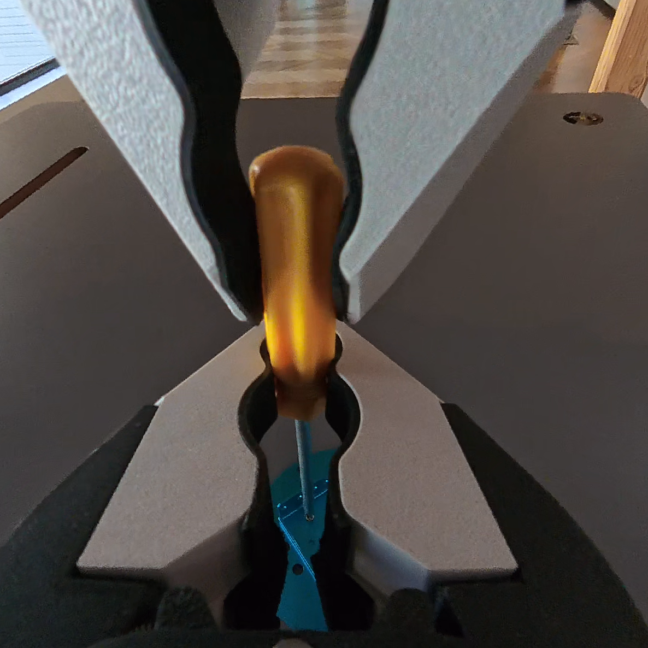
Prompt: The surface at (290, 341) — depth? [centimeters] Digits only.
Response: 10.0

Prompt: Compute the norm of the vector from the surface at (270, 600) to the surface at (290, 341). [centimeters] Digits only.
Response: 11.6

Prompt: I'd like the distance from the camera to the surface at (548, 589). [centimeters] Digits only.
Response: 6.0

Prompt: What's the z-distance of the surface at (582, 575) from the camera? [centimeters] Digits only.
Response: 6.2

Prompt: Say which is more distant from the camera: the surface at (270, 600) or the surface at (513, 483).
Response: surface at (270, 600)

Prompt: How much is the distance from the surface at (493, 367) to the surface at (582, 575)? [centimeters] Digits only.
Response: 18.5

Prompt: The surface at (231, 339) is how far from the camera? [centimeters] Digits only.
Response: 26.6

